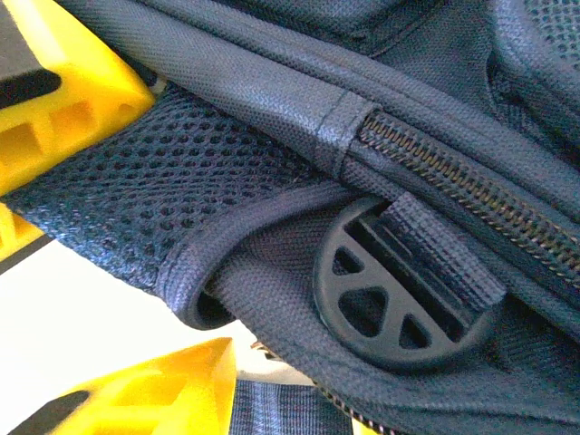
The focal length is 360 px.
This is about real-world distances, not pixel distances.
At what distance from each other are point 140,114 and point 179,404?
6.9cm

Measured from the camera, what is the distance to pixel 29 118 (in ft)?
0.215

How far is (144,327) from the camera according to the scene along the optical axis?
0.658ft

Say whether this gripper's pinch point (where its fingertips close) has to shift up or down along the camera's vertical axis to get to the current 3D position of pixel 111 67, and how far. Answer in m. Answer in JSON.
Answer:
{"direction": "up", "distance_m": 0.070}

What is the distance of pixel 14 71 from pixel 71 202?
2.7 cm

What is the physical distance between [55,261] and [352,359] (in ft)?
0.784

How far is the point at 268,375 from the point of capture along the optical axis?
17.1 cm

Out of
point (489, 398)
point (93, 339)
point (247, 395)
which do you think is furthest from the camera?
point (93, 339)

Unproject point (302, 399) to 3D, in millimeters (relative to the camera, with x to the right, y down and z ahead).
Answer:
(6, 81, 161)

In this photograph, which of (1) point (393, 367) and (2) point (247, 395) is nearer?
(1) point (393, 367)

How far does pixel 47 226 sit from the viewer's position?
7.3cm

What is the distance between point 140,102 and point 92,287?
172 millimetres

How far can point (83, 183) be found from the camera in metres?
0.079

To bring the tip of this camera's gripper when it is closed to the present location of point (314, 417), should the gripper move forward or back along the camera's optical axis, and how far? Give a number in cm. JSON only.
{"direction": "forward", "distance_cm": 6.3}

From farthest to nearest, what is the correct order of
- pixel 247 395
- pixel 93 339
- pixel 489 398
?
pixel 93 339
pixel 247 395
pixel 489 398

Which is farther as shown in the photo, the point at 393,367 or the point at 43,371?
the point at 43,371

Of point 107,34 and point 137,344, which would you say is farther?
point 137,344

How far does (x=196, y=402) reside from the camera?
0.201 feet

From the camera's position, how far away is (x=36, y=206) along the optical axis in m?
0.074

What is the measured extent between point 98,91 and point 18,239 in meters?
0.040

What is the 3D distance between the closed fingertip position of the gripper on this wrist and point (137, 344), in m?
0.140

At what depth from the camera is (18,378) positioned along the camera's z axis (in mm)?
213

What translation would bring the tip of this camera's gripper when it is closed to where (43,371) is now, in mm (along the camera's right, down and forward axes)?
(-147, 54, 117)

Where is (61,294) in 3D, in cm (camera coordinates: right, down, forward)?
(-14.5, 4.7, 22.5)

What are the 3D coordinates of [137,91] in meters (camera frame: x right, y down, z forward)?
(-0.037, -0.031, 0.086)

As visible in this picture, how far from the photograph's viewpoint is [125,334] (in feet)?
0.665

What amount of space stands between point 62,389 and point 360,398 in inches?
8.40
